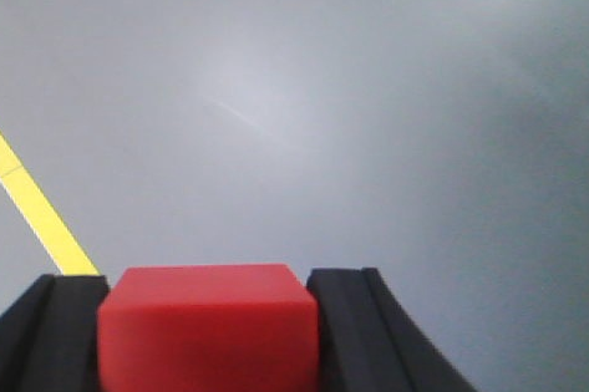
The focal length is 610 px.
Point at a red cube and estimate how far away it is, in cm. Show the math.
Position in the image: (207, 347)
Edge pixels: (100, 376), (317, 374)
Size in the image = √((317 − 100)² + (376 − 374)²) = 217 px
Actual size ≈ 3.5 cm
Depth = focal length × actual size ÷ size in the image = 610 × 3.5 ÷ 217 = 9.8 cm
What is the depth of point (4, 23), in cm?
145.1
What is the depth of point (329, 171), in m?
1.29
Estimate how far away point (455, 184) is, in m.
1.30
